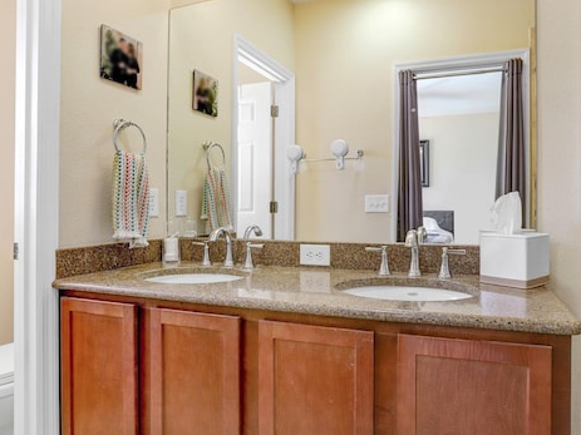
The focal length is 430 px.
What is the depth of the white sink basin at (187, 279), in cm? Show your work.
Endpoints: (146, 279), (241, 279)
True size ≈ 37.8 cm
Apparent size = 241 - 146 = 95 px
Depth = focal length × true size / apparent size = 430 × 37.8 / 95 = 171.1 cm
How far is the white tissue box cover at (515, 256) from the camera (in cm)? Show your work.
Endpoints: (479, 259), (550, 259)
True size ≈ 20.8 cm
Apparent size = 550 - 479 = 71 px
Depth = focal length × true size / apparent size = 430 × 20.8 / 71 = 126.0 cm
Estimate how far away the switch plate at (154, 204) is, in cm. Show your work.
Endpoints: (153, 187), (153, 218)
True size ≈ 13.6 cm
Apparent size = 218 - 187 = 31 px
Depth = focal length × true size / apparent size = 430 × 13.6 / 31 = 188.6 cm
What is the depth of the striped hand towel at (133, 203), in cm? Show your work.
Endpoints: (132, 153), (130, 243)
True size ≈ 35.0 cm
Apparent size = √((132 - 130)² + (243 - 153)²) = 90 px
Depth = focal length × true size / apparent size = 430 × 35.0 / 90 = 167.2 cm
